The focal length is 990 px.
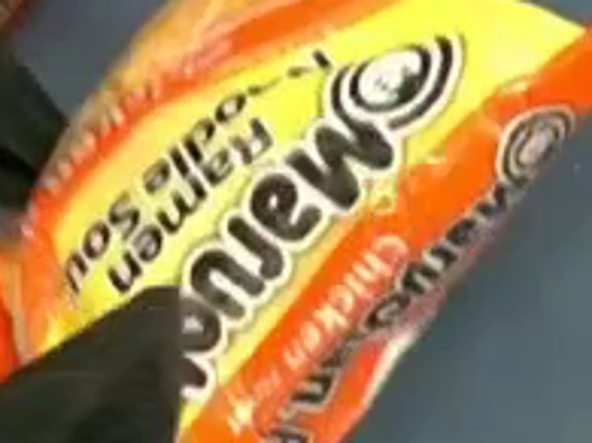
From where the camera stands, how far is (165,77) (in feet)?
0.587

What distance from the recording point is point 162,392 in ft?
0.314

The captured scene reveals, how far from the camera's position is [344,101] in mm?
156

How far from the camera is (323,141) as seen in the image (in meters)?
0.155

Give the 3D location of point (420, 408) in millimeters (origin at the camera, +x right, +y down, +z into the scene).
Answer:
(22, 33, 178)

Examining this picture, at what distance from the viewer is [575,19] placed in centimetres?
18.6

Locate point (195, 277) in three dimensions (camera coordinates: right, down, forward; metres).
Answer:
(-0.016, 0.009, 0.160)

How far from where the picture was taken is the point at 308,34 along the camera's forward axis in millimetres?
165

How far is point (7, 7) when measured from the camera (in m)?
0.254

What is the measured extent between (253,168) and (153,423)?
0.073 metres

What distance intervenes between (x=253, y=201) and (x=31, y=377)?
7.8cm

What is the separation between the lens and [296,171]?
15.6cm

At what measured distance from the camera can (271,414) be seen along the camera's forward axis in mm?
152

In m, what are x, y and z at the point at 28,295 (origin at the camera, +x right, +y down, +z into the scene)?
(-0.049, 0.014, 0.187)
